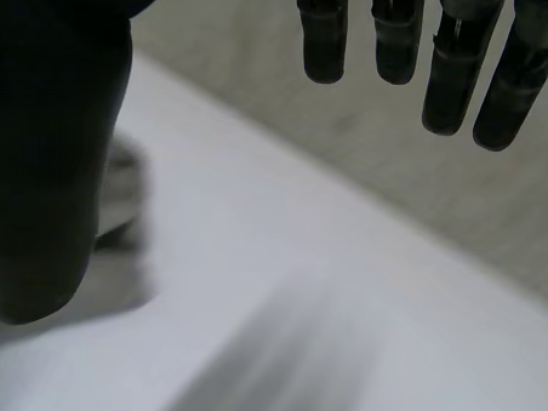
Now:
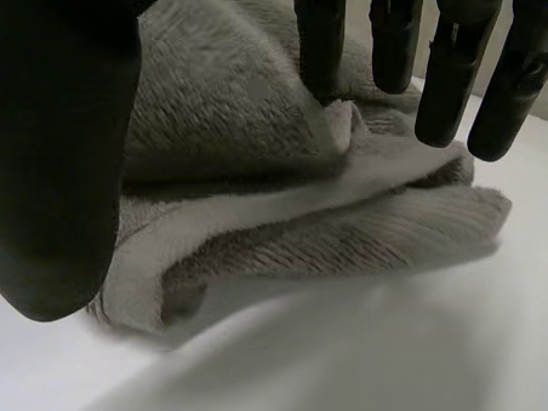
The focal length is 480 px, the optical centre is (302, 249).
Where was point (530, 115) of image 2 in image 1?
[293, 147]
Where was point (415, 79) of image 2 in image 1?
[201, 94]
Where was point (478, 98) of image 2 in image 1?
[253, 123]
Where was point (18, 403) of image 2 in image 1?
out of view
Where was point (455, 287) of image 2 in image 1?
[133, 322]
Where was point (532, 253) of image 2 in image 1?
[218, 291]
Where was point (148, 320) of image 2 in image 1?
out of view
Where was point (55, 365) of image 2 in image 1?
out of view
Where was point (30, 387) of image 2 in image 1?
out of view
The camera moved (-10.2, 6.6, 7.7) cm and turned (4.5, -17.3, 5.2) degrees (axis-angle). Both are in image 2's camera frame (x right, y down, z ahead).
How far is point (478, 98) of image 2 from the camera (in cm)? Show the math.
Match in image 1: (253, 123)
Lens distortion: small
Without the rotation = (253, 123) rotated by (-4.5, 17.3, -5.2) degrees = (389, 160)
Shift in x = 389 - 478 = -89 px
Pixels from centre = 389 - 302 = 87 px
Depth = (focal length * move right - pixels from centre * move ahead) / shift = (480 * (-10.2) - 87 * 7.7) / (-89) = (-4896 - 669.9) / (-89) = -5565.9 / (-89) = 62.5 cm
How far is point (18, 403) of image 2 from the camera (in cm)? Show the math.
Match in image 1: out of view, so can't triangulate
Depth: about 20.4 cm
